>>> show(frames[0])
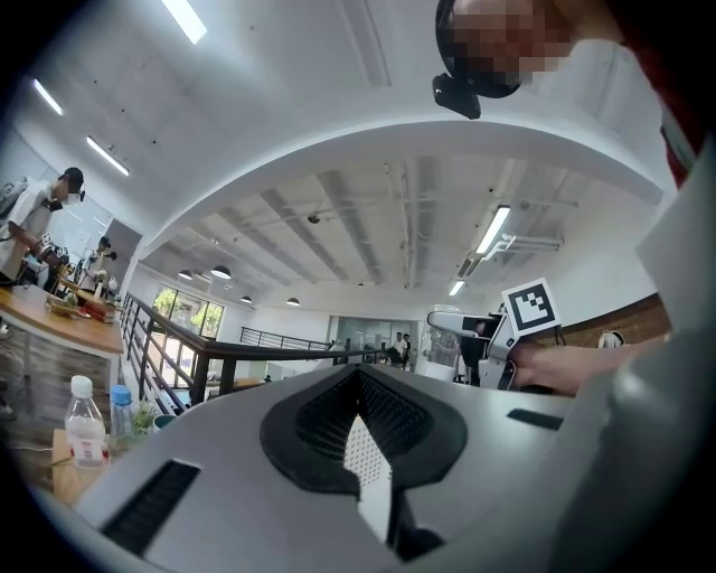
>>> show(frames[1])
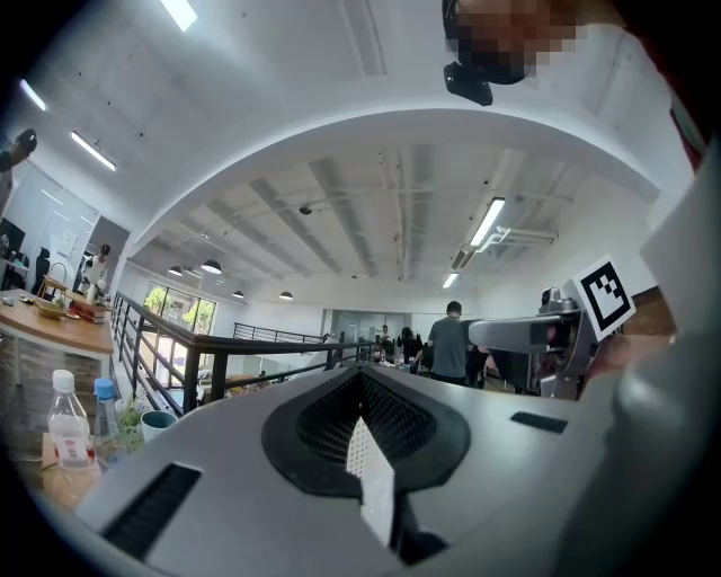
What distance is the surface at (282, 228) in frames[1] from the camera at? 4.17 m
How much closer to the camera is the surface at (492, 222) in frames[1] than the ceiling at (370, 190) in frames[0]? 0.60 m
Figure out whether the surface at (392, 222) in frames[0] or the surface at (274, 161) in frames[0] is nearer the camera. the surface at (274, 161) in frames[0]
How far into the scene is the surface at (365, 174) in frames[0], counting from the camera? 2.39 m
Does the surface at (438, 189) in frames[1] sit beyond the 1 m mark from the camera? yes
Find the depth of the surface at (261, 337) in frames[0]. 6.55 m
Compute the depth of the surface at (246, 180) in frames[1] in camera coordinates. 1.07 m
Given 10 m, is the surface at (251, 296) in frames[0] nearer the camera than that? yes
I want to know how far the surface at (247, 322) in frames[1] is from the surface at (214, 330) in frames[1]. 1.72 m
